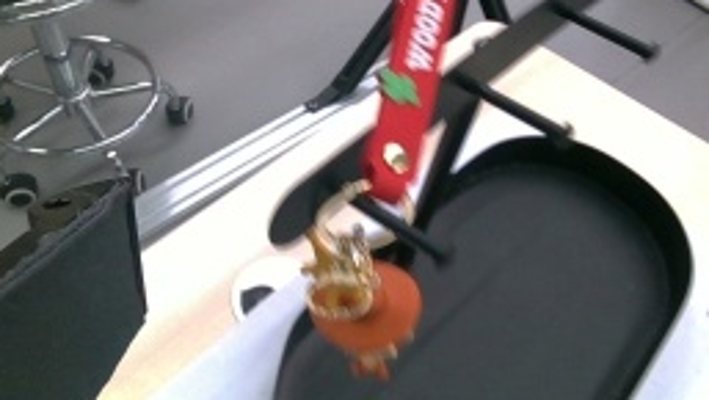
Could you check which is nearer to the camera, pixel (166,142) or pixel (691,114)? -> pixel (166,142)
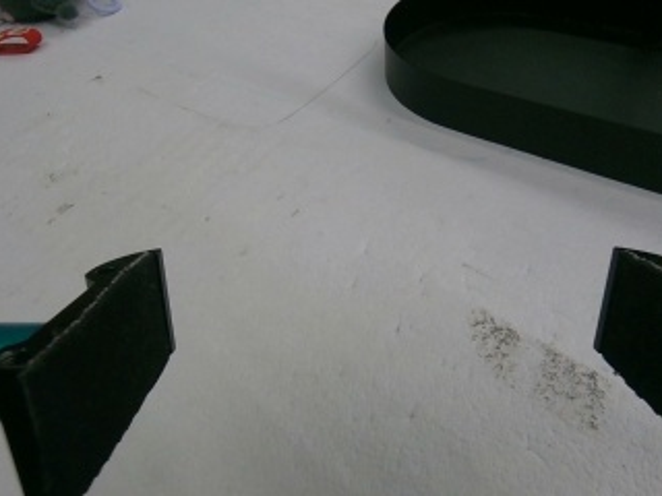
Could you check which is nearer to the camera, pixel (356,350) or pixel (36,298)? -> pixel (356,350)
